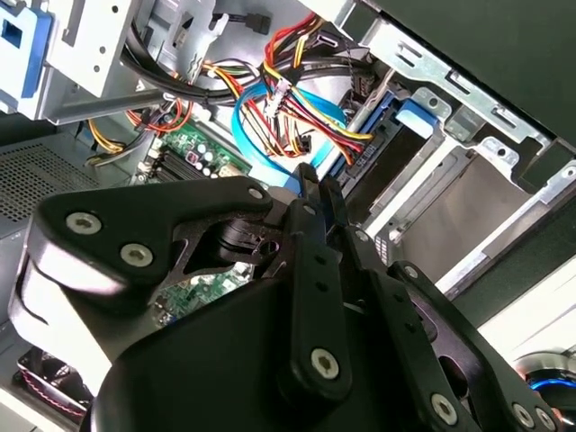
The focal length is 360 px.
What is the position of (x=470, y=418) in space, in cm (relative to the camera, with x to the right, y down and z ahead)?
(3.5, 3.9, 6.7)

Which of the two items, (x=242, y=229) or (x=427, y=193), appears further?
(x=427, y=193)

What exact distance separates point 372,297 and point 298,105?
0.10 meters

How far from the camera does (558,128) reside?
130mm

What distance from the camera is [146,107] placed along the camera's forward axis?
0.996 feet

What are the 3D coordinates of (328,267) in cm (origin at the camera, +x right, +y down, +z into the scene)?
(1.1, 1.4, 9.4)

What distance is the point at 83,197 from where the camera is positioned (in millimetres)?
79

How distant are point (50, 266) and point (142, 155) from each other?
0.34 m

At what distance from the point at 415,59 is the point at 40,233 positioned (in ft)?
0.44

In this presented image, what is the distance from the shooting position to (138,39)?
8.34 inches

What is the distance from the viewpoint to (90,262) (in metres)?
0.07

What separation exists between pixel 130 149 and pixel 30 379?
226 millimetres

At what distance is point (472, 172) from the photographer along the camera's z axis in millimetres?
271

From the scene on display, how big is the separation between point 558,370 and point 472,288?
282mm

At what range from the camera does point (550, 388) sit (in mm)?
337

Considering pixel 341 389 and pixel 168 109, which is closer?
pixel 341 389

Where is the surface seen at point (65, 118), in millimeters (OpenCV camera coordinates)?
(-135, -58, 215)

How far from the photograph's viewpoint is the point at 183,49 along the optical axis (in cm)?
27.0

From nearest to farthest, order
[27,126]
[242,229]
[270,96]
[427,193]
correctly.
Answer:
1. [242,229]
2. [270,96]
3. [427,193]
4. [27,126]

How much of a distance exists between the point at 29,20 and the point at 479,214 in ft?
0.88

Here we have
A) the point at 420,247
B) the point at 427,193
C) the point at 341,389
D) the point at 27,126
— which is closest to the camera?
the point at 341,389

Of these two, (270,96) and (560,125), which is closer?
(560,125)

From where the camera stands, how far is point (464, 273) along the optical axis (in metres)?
0.17
